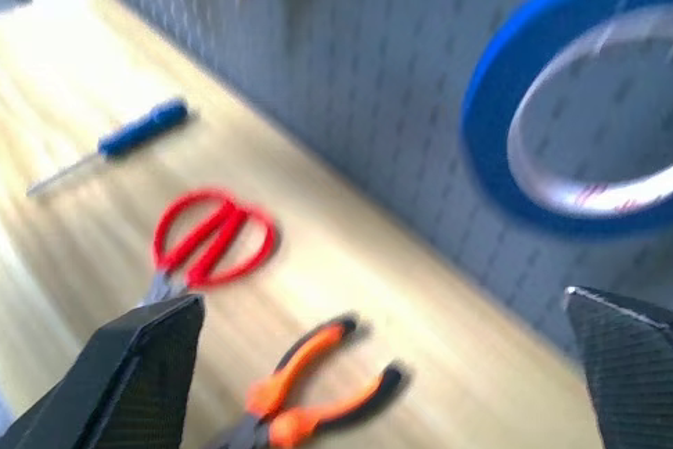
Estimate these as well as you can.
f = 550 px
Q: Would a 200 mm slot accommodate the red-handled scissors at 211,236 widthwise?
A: yes
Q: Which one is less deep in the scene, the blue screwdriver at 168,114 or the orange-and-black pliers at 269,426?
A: The orange-and-black pliers is nearer.
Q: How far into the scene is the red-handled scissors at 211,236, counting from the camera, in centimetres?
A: That's 41.8 cm.
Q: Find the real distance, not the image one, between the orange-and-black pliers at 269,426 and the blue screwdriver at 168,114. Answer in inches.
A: approx 11.8 in
